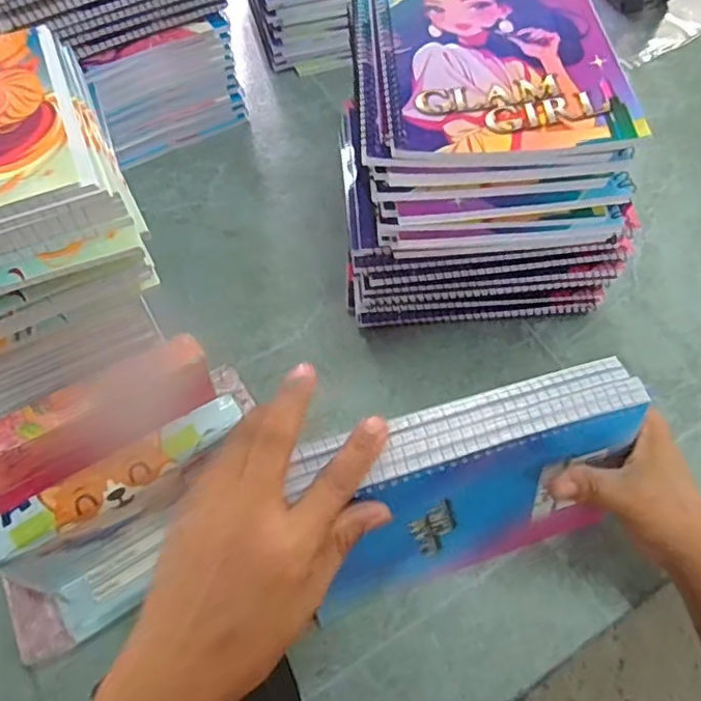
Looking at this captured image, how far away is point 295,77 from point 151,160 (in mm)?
196

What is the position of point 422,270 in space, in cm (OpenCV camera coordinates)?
(5.3, -6.0, 44.6)

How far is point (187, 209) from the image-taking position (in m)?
0.599

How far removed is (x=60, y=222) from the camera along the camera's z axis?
0.327 meters

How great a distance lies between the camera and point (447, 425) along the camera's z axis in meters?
0.326

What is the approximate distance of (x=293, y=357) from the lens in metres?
0.514

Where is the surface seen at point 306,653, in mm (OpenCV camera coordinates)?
(-26, 184, 417)

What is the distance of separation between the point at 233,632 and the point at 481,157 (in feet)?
0.855

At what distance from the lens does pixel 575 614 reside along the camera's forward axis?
418 millimetres

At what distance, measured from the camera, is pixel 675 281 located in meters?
0.534

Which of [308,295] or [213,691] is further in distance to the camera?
[308,295]

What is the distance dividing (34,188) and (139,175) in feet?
1.088

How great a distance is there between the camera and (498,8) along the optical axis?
406 millimetres

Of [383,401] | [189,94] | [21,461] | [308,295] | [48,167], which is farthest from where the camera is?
[189,94]

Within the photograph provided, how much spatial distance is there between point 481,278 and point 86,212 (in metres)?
0.274

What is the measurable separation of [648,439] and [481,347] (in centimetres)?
17.2

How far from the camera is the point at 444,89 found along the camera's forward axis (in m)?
0.362

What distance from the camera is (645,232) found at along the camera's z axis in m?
0.560

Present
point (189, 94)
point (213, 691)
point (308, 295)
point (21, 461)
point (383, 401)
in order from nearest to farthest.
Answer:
point (213, 691) < point (21, 461) < point (383, 401) < point (308, 295) < point (189, 94)

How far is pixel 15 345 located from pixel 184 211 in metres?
0.243

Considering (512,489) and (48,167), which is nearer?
(48,167)

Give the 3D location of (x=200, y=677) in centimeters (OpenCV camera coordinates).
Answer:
(-5.9, 12.8, 27.2)

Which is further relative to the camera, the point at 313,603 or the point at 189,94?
the point at 189,94
